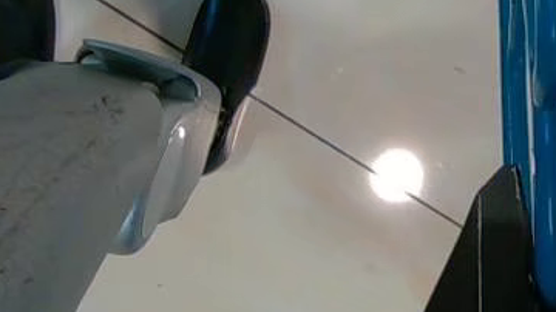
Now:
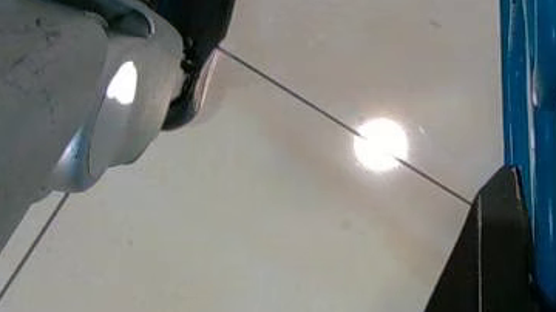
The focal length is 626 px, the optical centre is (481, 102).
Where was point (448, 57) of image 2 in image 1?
[471, 103]
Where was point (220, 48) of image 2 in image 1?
[251, 95]
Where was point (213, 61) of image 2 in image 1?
[245, 107]
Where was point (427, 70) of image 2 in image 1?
[450, 115]
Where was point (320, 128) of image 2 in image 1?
[345, 172]
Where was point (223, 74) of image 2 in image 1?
[253, 120]
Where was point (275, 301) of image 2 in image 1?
out of view
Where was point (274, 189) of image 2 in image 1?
[300, 231]
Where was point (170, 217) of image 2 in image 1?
[199, 258]
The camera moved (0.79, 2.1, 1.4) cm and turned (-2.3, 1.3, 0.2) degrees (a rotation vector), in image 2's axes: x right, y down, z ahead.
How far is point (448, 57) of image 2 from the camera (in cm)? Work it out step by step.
Same point in image 1: (471, 103)
Lens distortion: small
Without the rotation = (471, 103) rotated by (2.3, -1.3, -0.2) degrees = (457, 78)
Parallax in y = 78 − 57 = 21 px
Pixels from centre = 78 − 102 = -24 px
Depth = (focal length × move down − pixels from centre × move ahead) / parallax = (626 × 2.1 − (-24) × 1.4) / 21 = (1314.6 − (-33.6)) / 21 = 1348.2 / 21 = 64.2 cm
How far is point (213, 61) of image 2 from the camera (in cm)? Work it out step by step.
Same point in image 1: (245, 107)
Lens distortion: small
Without the rotation = (245, 107) rotated by (2.3, -1.3, -0.2) degrees = (228, 83)
Parallax in y = 83 − 61 = 22 px
Pixels from centre = 83 − 102 = -19 px
Depth = (focal length × move down − pixels from centre × move ahead) / parallax = (626 × 2.1 − (-19) × 1.4) / 22 = (1314.6 − (-26.6)) / 22 = 1341.2 / 22 = 61.0 cm
